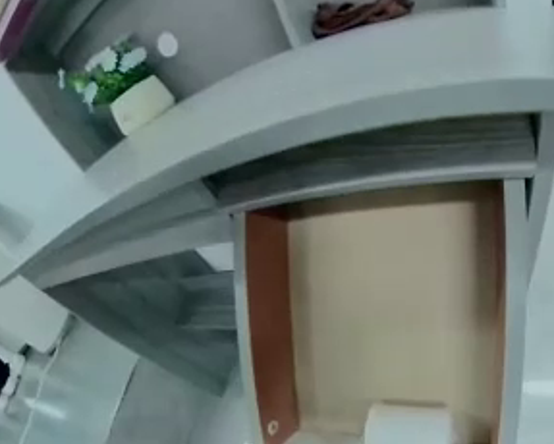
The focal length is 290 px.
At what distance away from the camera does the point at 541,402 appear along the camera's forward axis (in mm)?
339

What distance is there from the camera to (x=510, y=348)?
10.6cm

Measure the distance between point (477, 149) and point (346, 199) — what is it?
12.3 centimetres

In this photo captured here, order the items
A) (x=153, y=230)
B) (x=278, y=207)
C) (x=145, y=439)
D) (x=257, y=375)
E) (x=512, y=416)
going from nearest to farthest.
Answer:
(x=512, y=416) < (x=257, y=375) < (x=278, y=207) < (x=153, y=230) < (x=145, y=439)

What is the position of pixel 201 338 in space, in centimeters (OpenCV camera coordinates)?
(-25.1, 34.6, 91.0)

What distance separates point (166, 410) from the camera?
867mm

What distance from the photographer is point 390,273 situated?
0.670 feet

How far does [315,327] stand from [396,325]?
0.071 m

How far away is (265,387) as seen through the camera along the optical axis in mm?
208

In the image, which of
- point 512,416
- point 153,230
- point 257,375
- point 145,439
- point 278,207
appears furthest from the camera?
point 145,439

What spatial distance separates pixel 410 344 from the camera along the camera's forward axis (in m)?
0.185

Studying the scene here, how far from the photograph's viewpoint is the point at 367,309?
21.0 cm

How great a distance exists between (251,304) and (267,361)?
4.8 cm

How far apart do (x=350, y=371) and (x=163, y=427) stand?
946 mm

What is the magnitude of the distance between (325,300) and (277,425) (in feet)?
0.369

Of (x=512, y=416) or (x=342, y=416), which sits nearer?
(x=512, y=416)

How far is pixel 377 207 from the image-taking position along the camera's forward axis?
22.0 centimetres

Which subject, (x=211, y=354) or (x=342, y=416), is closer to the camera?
(x=342, y=416)

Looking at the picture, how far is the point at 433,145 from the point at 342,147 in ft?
0.167

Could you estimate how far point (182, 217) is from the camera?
0.840 ft

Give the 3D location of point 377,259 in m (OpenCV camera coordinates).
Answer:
(0.074, 0.027, 0.213)

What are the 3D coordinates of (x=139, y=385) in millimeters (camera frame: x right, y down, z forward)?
(-442, 441, 816)

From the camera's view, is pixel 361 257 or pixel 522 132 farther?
pixel 361 257
